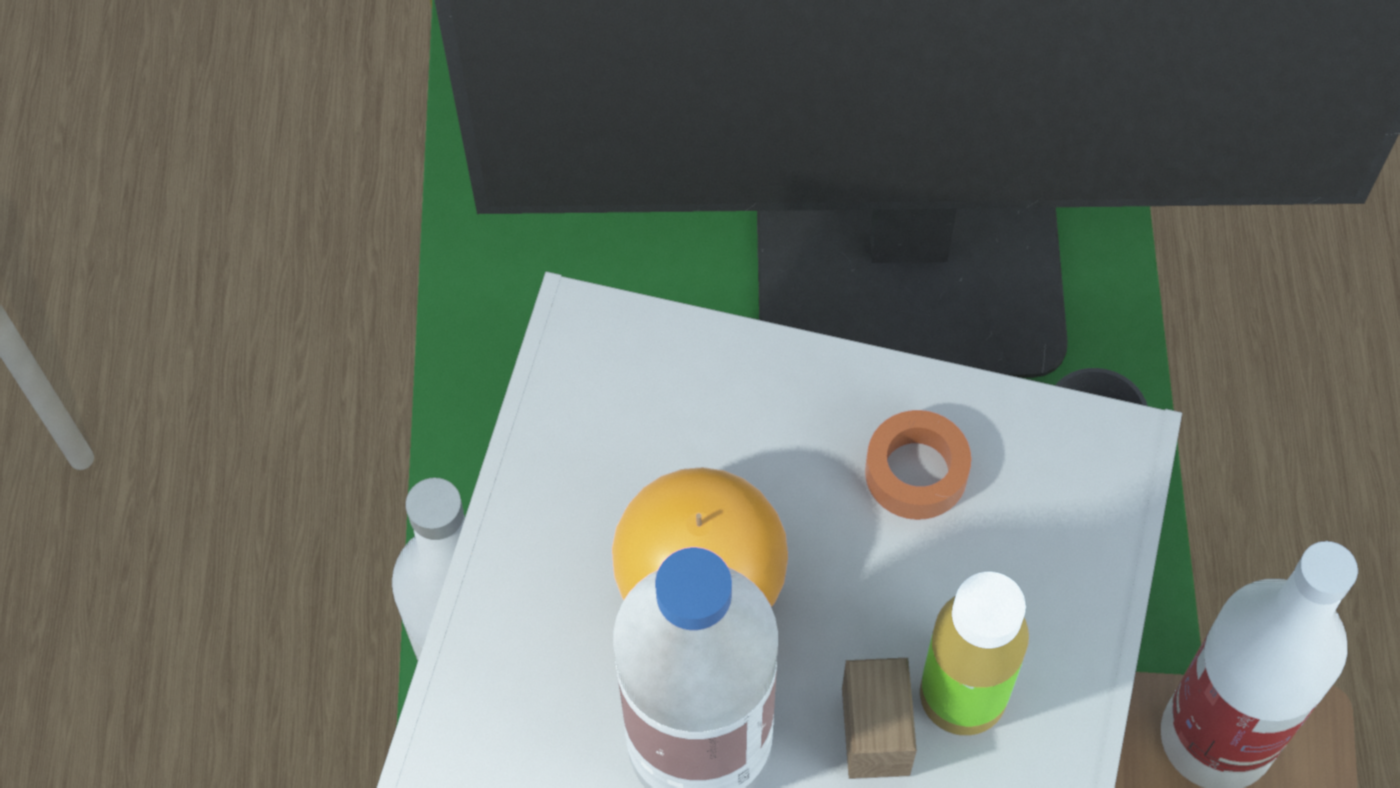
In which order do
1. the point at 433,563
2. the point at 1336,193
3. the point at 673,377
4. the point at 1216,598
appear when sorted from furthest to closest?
the point at 1216,598 > the point at 1336,193 > the point at 433,563 > the point at 673,377

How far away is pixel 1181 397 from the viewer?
2571 millimetres

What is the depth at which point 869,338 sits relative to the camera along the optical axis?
1.59 metres

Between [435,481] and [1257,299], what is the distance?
5.306 ft

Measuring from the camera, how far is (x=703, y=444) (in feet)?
3.69

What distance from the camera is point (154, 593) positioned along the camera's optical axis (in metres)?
2.48

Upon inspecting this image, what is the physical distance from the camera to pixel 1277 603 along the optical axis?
1.25m

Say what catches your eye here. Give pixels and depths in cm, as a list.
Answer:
- bottle (975, 655): 97.0 cm

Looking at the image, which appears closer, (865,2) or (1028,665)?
(1028,665)

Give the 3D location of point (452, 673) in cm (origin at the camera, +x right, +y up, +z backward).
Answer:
(-11.9, -13.4, -107.2)

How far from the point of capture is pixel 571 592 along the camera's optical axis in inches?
42.89

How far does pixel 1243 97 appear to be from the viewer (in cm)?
141.1

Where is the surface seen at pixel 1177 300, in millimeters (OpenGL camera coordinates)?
(562, 110, -2627)

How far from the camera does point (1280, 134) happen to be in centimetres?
145.0

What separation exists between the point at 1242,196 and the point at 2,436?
5.191ft

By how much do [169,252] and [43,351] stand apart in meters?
0.19

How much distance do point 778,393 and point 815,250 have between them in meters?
0.50
